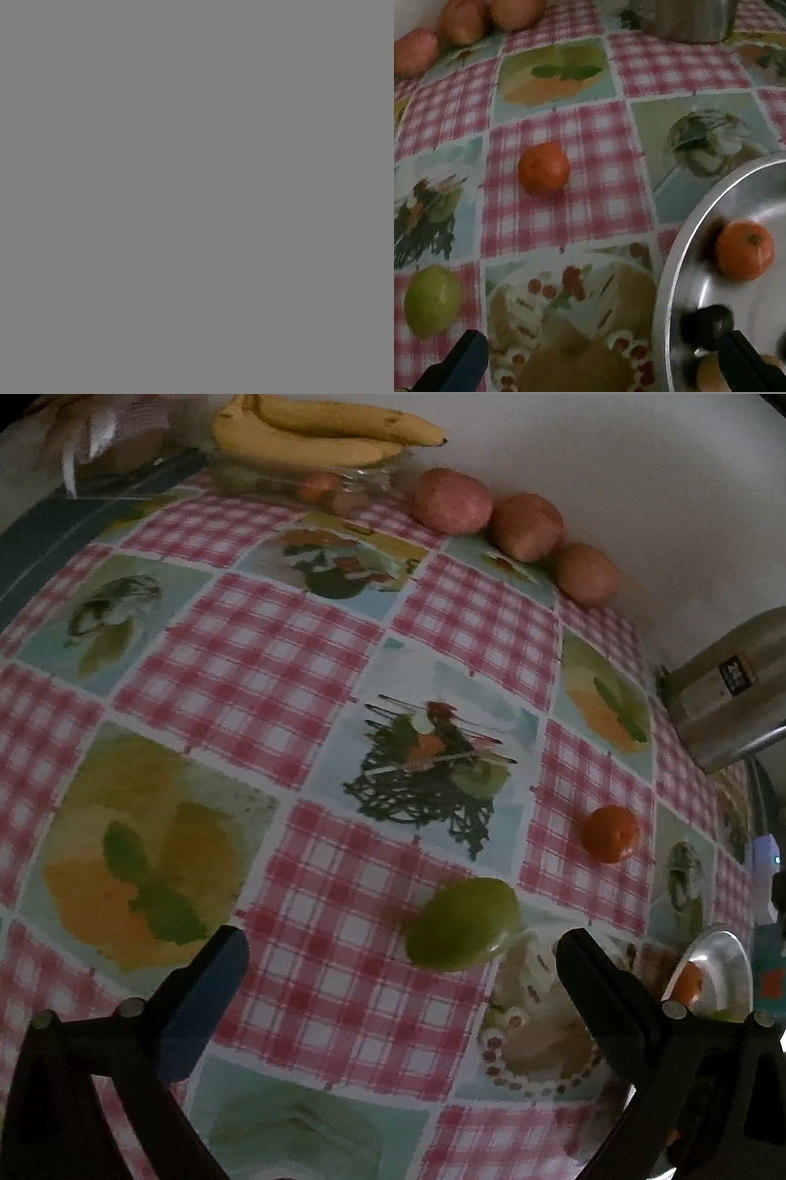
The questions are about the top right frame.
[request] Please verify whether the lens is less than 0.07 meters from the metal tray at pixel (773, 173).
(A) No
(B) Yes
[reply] A
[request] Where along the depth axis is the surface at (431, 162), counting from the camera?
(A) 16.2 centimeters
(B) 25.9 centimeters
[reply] B
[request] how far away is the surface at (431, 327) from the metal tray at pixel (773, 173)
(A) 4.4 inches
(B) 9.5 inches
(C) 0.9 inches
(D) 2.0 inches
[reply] B
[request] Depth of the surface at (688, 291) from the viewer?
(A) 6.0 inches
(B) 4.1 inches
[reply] A
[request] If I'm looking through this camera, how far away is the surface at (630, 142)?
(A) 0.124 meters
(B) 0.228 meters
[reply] B
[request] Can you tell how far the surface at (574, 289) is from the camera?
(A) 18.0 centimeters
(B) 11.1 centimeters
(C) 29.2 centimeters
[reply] A
